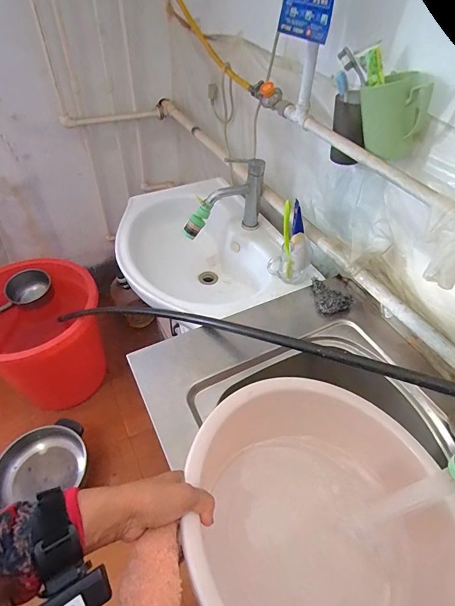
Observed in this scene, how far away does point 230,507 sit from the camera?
51.5cm

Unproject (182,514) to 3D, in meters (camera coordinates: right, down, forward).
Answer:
(-0.046, 0.218, 0.363)

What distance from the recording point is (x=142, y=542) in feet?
1.150

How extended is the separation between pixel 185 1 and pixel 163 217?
0.620 metres

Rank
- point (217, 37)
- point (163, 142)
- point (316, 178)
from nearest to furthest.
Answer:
point (316, 178), point (217, 37), point (163, 142)

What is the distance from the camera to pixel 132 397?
1506mm

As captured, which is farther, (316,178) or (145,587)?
(316,178)

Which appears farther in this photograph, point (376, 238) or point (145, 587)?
point (376, 238)

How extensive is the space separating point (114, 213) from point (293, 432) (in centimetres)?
143.3

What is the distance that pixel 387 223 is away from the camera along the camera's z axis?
69.6 centimetres

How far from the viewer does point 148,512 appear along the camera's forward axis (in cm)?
34.7

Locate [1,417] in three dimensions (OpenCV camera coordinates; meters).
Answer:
(-0.977, 0.494, 1.518)

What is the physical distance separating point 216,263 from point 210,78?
0.602m

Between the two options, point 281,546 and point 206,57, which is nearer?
point 281,546

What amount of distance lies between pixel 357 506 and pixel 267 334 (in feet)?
0.985

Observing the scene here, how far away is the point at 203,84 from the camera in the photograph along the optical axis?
1245mm

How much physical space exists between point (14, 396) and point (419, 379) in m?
1.649

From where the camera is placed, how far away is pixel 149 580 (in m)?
0.320

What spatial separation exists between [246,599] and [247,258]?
0.783 metres

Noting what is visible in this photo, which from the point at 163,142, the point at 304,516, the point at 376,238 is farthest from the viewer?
the point at 163,142

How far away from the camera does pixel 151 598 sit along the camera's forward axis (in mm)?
308

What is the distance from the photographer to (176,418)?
625 millimetres

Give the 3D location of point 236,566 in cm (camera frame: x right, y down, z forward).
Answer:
(1.2, 35.4, 47.1)
